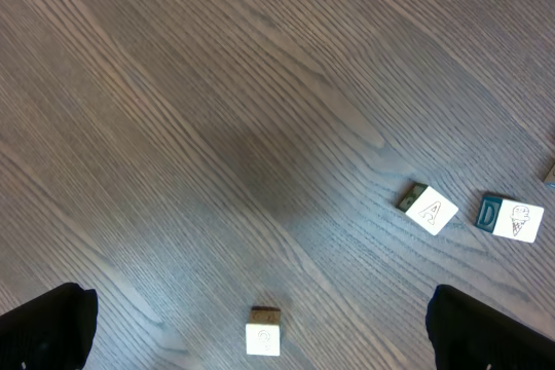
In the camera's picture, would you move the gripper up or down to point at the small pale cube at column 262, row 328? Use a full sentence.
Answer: From the wrist cam's viewpoint, getting the tool on the small pale cube at column 262, row 328 means going down.
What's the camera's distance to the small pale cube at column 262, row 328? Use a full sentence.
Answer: The small pale cube at column 262, row 328 has a depth from the camera of 303 millimeters.
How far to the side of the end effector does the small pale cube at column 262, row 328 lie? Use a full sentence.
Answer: The off-center distance of the small pale cube at column 262, row 328 from the gripper centerline is 13 millimeters right.
